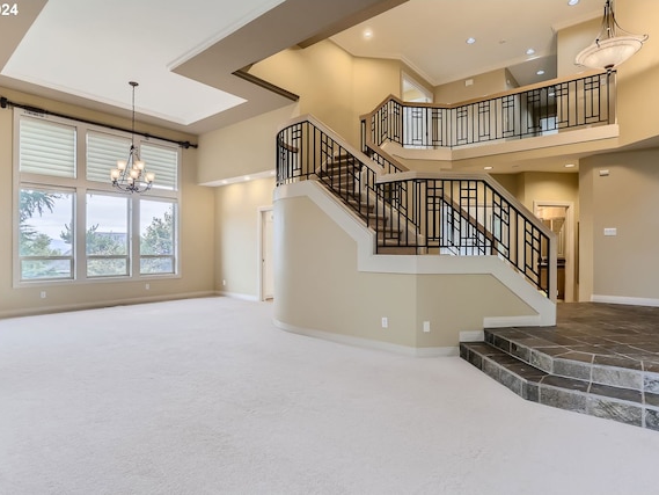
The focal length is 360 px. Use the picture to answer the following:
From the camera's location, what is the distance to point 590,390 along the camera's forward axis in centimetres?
283

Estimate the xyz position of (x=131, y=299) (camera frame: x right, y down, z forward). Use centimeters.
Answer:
(-447, 118, 822)

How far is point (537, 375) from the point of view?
3.14 meters

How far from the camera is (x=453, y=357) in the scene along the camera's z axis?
416 cm

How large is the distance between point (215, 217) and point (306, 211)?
5282mm

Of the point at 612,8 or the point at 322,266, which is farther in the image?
the point at 612,8

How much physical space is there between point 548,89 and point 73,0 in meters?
8.13

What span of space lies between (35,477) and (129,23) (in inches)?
208

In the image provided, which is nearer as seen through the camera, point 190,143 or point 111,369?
point 111,369

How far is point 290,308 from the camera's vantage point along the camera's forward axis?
18.2 ft

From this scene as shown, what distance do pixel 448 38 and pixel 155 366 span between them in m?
8.72

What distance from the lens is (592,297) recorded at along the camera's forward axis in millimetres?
6370

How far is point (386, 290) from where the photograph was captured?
14.6 ft

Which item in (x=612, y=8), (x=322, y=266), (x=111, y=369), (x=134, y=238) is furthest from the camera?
(x=134, y=238)

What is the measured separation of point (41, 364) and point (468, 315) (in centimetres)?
484

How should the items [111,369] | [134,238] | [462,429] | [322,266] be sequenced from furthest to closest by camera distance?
[134,238], [322,266], [111,369], [462,429]

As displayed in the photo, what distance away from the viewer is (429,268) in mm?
4190

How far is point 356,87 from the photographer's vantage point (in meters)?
8.58

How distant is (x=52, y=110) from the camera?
7.11 metres

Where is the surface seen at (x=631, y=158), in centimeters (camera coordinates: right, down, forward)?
(513, -151, 600)

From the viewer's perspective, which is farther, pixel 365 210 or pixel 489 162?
pixel 489 162

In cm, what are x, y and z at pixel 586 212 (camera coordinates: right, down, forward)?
(473, -64, 652)

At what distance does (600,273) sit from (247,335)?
6.18m
